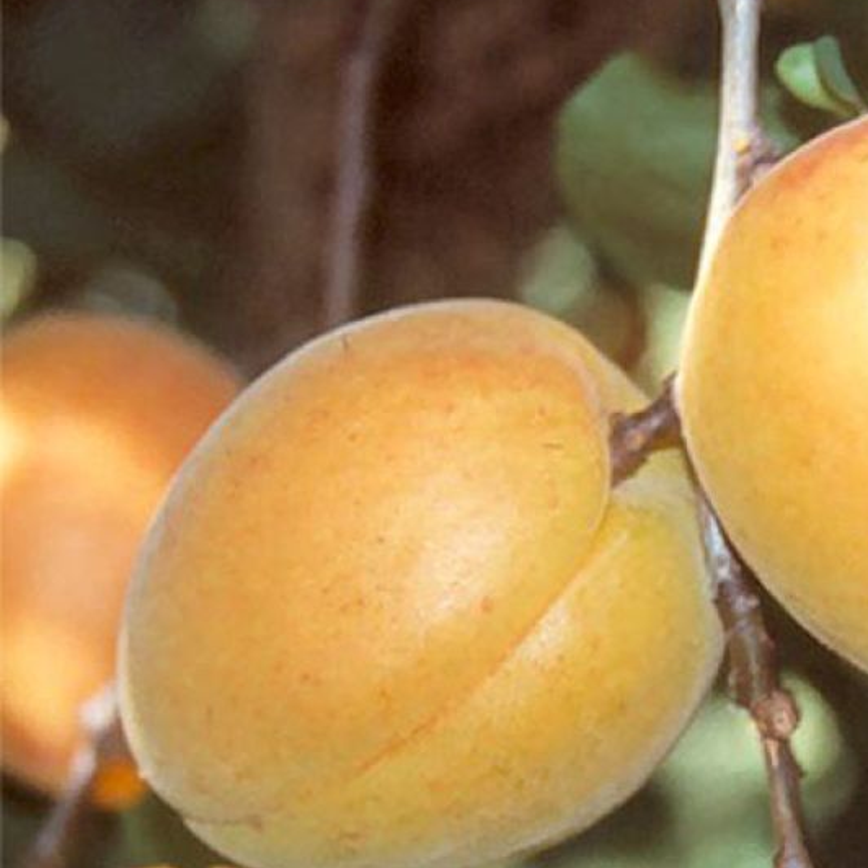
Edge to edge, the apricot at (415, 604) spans 4.9 cm.
